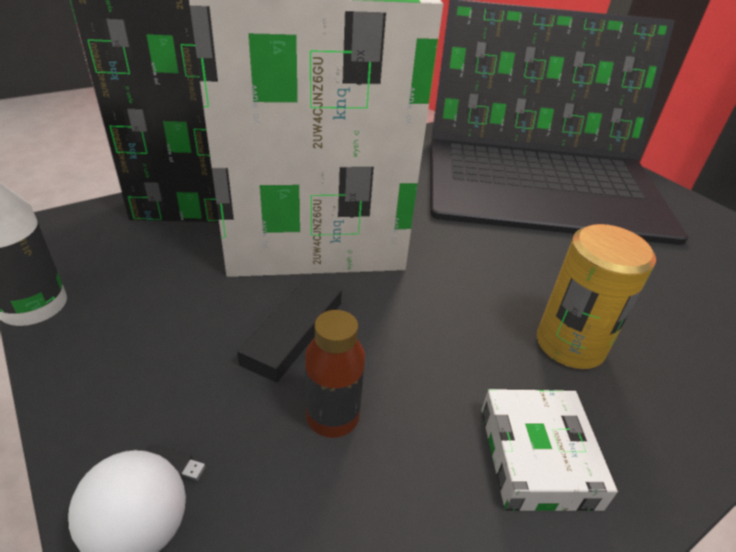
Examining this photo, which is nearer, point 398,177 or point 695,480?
point 695,480

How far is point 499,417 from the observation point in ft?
1.34

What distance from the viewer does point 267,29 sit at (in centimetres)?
41.0

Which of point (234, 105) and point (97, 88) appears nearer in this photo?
point (234, 105)

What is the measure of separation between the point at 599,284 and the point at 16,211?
482 millimetres

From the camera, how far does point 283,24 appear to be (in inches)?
16.09

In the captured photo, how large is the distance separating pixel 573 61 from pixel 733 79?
205.0cm

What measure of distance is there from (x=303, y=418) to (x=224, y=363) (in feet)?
0.30

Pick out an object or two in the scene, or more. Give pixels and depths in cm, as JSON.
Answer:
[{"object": "laptop", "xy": [548, 120], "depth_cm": 80.7}, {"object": "bottle", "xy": [334, 374], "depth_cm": 37.1}, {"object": "ball", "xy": [127, 504], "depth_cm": 30.4}, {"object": "box", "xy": [546, 452], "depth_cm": 38.8}]

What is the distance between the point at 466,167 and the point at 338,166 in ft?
1.05

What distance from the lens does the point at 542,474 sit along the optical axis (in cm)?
37.4

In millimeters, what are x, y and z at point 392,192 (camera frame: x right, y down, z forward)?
(24, -82, 520)

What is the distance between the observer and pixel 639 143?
2.659ft

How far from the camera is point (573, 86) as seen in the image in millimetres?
790

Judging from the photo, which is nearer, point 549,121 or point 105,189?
point 549,121

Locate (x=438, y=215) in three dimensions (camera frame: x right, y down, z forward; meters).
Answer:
(0.089, -0.076, 0.666)

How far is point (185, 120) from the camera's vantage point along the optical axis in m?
0.55

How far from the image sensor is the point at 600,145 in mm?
814
